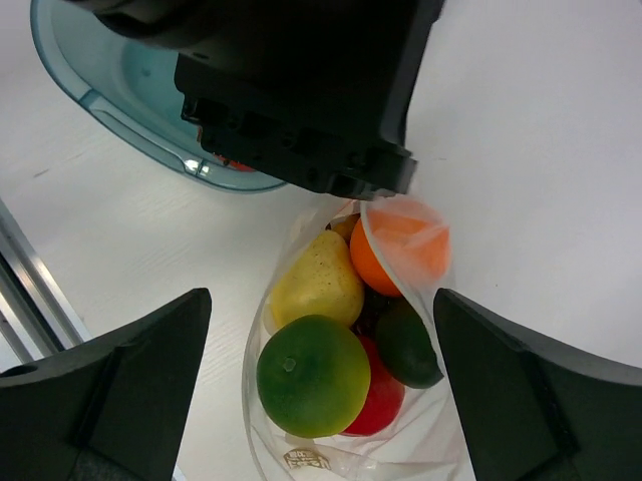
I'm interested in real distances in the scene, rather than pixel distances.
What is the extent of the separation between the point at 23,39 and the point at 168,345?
411 mm

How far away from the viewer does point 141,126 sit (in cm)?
30.0

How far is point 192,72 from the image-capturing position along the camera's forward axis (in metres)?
0.119

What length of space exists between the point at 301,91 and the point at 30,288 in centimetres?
38.2

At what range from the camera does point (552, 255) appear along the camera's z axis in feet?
1.421

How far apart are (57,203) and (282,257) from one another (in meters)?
0.217

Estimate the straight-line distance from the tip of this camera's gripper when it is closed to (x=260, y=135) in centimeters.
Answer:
6.4

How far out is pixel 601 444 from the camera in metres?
0.061

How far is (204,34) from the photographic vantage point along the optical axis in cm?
7.5

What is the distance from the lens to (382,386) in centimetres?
27.2

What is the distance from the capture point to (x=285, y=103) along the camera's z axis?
10.7cm

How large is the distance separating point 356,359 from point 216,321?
19.6 centimetres

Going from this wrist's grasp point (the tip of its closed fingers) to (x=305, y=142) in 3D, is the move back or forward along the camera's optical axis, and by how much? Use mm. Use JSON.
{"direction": "back", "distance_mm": 39}

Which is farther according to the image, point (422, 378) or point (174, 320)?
point (422, 378)

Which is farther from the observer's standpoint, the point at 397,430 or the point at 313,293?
the point at 397,430

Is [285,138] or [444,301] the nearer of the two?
[285,138]

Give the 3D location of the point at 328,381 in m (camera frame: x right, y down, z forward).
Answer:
(0.002, 0.076, 0.219)

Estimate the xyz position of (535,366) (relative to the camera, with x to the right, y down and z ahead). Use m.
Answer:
(0.043, 0.025, 0.079)

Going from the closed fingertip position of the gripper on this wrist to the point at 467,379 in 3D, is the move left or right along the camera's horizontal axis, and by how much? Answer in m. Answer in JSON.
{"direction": "right", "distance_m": 0.044}

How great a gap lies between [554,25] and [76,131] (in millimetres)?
516

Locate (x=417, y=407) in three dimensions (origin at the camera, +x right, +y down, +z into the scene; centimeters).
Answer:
(9.3, 16.3, 39.2)

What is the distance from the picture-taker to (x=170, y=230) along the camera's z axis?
38.0 cm

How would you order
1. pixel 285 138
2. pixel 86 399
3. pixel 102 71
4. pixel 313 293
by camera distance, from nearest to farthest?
1. pixel 86 399
2. pixel 285 138
3. pixel 313 293
4. pixel 102 71

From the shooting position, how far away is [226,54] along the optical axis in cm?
8.5

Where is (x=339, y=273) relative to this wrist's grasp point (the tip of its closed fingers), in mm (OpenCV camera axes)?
(13, 1, 142)

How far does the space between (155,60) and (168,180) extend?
0.117m

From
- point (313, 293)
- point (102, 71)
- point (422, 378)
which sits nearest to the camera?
point (422, 378)
